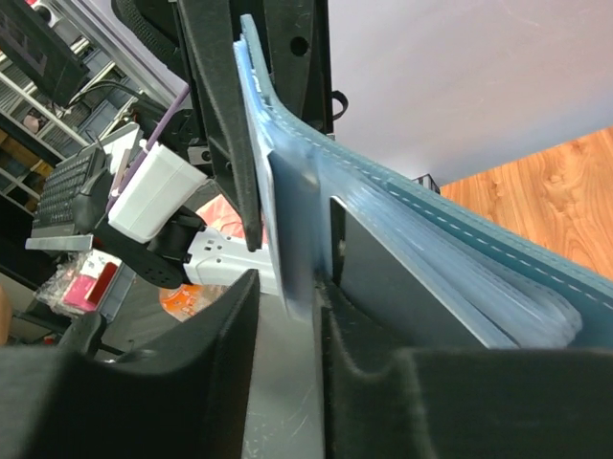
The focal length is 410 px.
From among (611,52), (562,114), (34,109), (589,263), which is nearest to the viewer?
(589,263)

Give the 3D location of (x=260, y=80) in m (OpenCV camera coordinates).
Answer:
(-0.015, -0.047, 0.128)

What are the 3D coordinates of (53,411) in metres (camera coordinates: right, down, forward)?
(-0.021, 0.015, 0.034)

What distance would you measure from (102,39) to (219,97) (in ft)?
1.945

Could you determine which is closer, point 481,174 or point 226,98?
point 226,98

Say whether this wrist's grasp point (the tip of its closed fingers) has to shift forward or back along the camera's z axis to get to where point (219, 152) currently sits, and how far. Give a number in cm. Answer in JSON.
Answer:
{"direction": "forward", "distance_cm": 5.6}

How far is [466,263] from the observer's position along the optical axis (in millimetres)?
94

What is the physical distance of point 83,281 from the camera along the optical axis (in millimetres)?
3322

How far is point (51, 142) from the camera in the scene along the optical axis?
3903 mm

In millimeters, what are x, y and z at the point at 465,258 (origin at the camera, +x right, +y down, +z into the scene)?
(36, 7, 94)

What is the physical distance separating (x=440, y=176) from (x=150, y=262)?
51.1 centimetres

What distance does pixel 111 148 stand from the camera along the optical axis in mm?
647

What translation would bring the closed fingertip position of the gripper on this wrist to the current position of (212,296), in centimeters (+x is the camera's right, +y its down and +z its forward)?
(-16.4, 10.3, 59.5)

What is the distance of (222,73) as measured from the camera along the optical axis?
16.7 cm

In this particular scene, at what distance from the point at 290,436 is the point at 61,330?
3481 mm

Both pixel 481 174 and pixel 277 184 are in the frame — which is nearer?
pixel 277 184

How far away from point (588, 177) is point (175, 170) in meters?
0.518

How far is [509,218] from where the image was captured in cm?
57.8

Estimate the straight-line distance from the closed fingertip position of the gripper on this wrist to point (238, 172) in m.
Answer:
0.046

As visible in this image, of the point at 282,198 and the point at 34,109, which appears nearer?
the point at 282,198

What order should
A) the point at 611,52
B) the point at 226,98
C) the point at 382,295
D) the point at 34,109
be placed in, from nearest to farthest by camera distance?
the point at 382,295 → the point at 226,98 → the point at 611,52 → the point at 34,109

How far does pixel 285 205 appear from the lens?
12.7 cm

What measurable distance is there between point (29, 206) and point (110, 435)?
5030 mm

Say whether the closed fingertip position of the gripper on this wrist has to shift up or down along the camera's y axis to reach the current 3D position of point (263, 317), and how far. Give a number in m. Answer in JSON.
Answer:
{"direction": "down", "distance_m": 0.147}

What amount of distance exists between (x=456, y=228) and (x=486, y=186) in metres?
0.602

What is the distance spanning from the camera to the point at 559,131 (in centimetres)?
62.5

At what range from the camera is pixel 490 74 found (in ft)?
1.922
